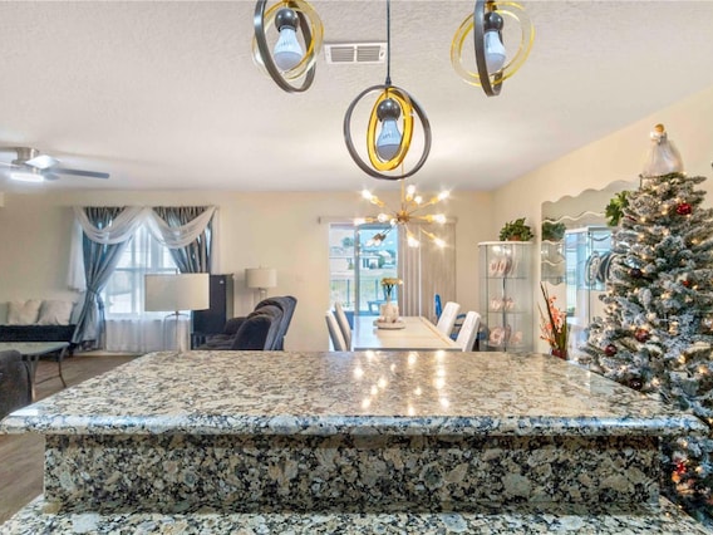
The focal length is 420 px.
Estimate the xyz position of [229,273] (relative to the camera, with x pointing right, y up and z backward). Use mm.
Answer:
(-1882, -83, -6111)

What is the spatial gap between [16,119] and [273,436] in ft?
11.2

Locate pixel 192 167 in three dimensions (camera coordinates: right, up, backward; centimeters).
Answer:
(-178, 108, -449)

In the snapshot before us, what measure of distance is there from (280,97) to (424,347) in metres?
1.99

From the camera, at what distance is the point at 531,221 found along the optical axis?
192 inches

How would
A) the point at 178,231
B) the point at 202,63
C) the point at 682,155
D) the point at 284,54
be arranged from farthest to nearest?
the point at 178,231 → the point at 682,155 → the point at 202,63 → the point at 284,54

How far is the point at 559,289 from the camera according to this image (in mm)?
4269

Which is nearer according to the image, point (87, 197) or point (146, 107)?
point (146, 107)

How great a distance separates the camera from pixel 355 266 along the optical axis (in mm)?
6181

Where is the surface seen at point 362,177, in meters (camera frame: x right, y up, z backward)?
(0.07, 1.09, -5.05)

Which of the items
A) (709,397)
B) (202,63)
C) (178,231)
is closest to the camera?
(709,397)

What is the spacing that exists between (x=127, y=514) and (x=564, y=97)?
2.95 m

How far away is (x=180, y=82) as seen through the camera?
237cm

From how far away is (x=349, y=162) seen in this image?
426 centimetres

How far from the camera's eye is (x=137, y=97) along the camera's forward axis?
258 cm

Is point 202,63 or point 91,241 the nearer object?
point 202,63

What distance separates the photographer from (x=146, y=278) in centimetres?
312

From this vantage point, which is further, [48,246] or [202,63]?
[48,246]

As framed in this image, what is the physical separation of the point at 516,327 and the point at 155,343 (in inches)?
194

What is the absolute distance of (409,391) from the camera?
3.09 ft

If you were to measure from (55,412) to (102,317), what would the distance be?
19.9 feet

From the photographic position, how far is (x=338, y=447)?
0.82 metres

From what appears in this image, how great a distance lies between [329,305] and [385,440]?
532 centimetres
